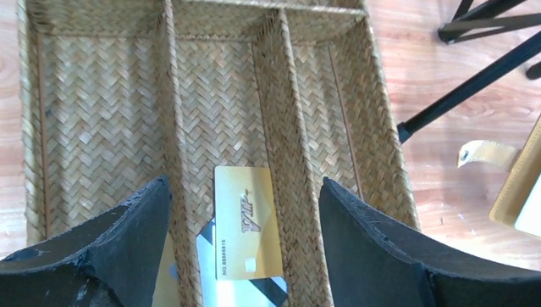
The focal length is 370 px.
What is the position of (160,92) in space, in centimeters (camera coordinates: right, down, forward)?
(-8.2, -4.5, 26.6)

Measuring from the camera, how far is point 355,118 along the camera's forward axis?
0.335 meters

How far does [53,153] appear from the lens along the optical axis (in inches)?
9.34

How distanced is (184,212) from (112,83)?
0.116 m

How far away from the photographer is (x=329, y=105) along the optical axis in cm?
34.2

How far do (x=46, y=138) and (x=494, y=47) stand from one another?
509mm

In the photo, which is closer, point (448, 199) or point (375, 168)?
point (375, 168)

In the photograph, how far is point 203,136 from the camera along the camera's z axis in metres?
0.284

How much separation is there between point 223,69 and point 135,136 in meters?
0.092

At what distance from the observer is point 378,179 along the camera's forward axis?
0.315 metres

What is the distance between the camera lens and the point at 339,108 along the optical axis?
0.346m

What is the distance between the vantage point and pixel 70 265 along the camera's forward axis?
64 millimetres

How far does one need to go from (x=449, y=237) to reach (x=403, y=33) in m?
0.219

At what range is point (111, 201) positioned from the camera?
247 mm

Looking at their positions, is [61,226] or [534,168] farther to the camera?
[534,168]

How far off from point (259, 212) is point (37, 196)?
0.157 metres

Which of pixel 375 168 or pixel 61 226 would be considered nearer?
pixel 61 226

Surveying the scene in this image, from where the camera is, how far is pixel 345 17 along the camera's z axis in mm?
300

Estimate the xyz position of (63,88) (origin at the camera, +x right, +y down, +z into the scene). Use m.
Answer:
(-0.146, -0.046, 0.247)

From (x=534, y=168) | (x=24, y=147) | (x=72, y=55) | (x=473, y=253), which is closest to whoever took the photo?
(x=24, y=147)

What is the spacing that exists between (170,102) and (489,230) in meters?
0.358

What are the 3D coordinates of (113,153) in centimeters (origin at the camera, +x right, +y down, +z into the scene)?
(-11.2, 0.0, 25.4)

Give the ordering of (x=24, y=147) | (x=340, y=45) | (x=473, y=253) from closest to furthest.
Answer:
(x=24, y=147)
(x=340, y=45)
(x=473, y=253)
